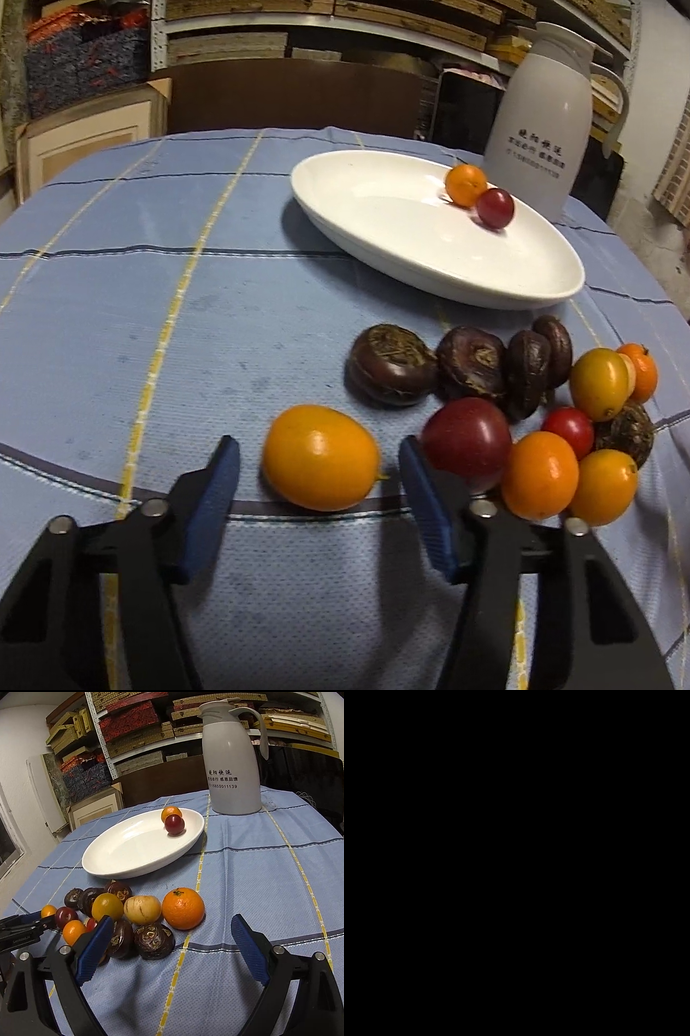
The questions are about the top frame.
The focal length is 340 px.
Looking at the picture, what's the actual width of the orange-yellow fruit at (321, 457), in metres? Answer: 0.039
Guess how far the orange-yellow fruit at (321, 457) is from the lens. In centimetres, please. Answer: 10.0
